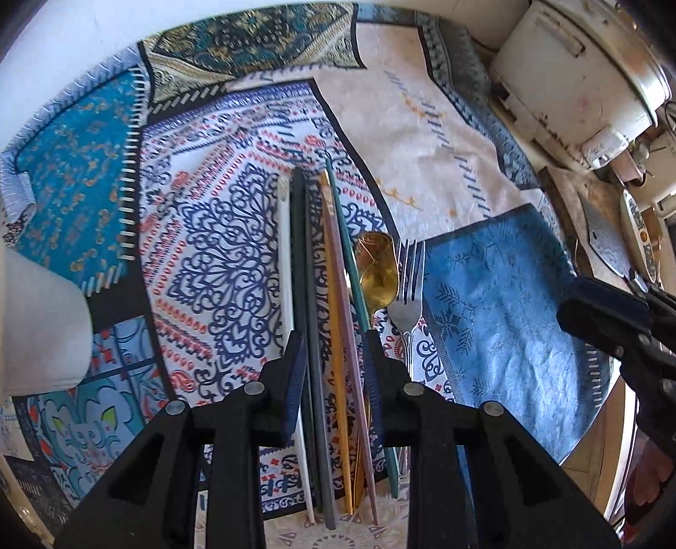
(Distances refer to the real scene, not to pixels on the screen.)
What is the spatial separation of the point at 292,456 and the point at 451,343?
129mm

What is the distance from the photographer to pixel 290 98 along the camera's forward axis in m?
0.204

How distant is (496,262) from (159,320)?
0.834 feet

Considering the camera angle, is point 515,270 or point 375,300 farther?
point 515,270

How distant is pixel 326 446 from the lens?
0.441 ft

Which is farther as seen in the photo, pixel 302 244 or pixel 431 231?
pixel 431 231

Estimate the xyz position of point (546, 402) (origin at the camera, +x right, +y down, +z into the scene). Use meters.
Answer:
(0.199, 0.122, 0.171)

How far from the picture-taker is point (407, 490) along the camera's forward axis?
0.443ft

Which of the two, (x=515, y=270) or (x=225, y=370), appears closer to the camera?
(x=225, y=370)

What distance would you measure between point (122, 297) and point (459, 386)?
24.1 centimetres

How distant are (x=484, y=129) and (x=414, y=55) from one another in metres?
0.134

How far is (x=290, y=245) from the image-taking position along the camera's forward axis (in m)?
0.163

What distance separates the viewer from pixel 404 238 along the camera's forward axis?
0.596 feet

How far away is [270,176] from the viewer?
0.178 metres

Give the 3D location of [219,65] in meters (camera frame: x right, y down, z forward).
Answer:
(-0.130, -0.230, 0.203)

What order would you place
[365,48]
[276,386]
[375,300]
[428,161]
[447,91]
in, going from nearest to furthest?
1. [276,386]
2. [375,300]
3. [428,161]
4. [365,48]
5. [447,91]

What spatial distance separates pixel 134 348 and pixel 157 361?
0.020 m

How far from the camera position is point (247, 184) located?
0.173m

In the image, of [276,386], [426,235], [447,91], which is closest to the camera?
[276,386]

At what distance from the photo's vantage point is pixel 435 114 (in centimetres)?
22.1

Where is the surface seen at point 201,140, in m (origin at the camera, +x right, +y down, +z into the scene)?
(-0.111, -0.109, 0.175)

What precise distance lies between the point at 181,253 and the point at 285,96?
0.557 feet

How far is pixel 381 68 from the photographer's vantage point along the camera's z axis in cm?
24.6
